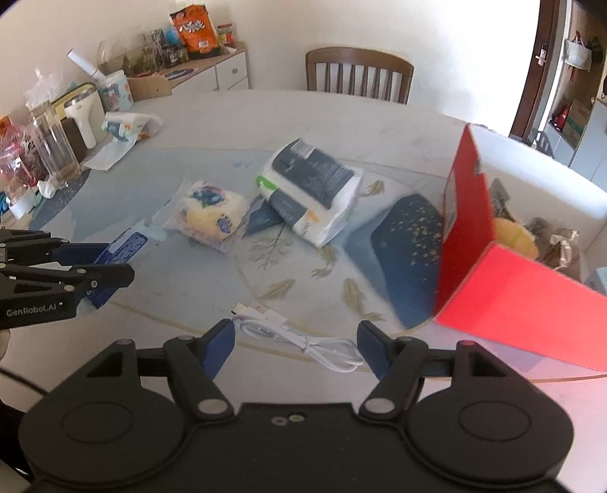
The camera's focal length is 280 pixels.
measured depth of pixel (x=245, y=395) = 19.5cm
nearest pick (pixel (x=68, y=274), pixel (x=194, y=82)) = pixel (x=68, y=274)
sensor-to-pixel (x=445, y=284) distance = 22.7cm
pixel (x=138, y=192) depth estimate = 36.2cm
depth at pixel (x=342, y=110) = 51.1cm
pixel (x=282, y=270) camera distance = 27.0cm
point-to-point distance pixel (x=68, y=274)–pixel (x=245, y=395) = 15.2cm
